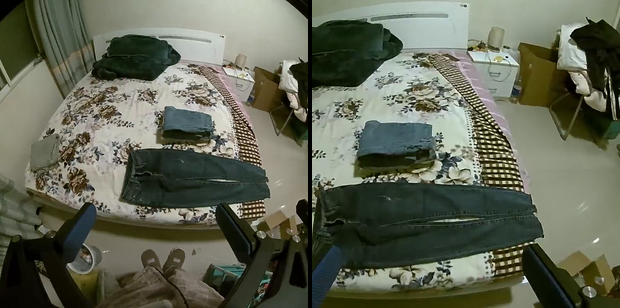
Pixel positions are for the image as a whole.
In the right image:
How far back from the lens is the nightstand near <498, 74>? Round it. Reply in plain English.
The nightstand near <498, 74> sits about 2.0 m away.
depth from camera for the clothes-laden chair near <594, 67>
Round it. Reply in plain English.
Looks like 1.5 m.
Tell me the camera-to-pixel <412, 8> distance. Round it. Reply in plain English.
Somewhere near 1.6 m.
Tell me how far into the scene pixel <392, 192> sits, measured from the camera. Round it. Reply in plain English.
Around 0.8 m.
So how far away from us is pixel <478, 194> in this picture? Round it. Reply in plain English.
0.8 m or so.
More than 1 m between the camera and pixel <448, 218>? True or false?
false
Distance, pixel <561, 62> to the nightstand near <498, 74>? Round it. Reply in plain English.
Straight line: 0.6 m.
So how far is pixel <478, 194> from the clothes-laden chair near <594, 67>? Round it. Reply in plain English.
I get 1.5 m.
